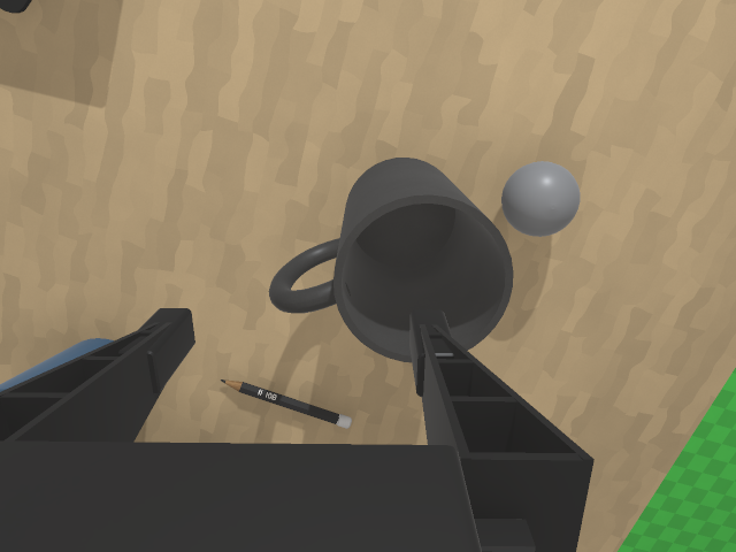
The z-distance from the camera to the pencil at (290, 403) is 12.8 in.
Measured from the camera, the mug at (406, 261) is 11.6 in away.
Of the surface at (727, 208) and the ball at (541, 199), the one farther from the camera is the surface at (727, 208).
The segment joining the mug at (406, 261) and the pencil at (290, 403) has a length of 4.8 in.
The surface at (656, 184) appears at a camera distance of 11.1 in.
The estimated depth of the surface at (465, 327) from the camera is 8.0 in.
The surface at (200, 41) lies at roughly 10.1 in from the camera.
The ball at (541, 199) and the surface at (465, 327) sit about 3.4 in from each other.
